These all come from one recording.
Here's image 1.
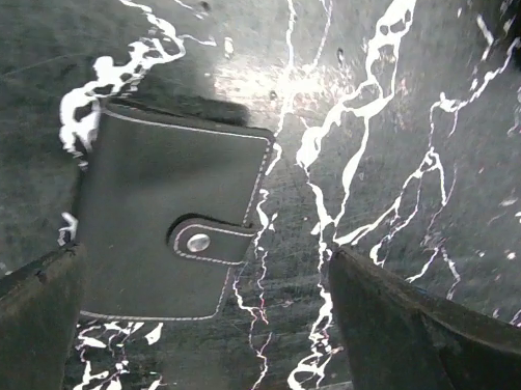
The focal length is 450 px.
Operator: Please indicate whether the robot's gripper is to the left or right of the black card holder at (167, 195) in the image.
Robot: right
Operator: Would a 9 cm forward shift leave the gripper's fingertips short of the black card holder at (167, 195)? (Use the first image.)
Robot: Nope
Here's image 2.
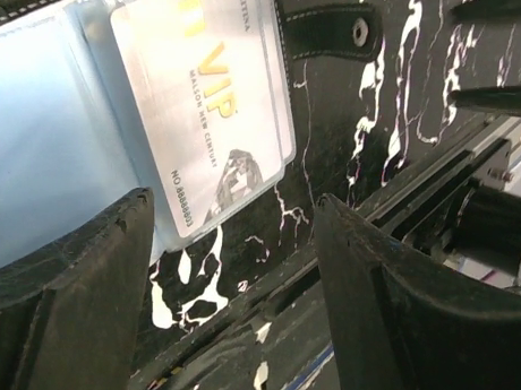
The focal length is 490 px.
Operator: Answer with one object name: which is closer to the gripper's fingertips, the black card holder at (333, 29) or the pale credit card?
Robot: pale credit card
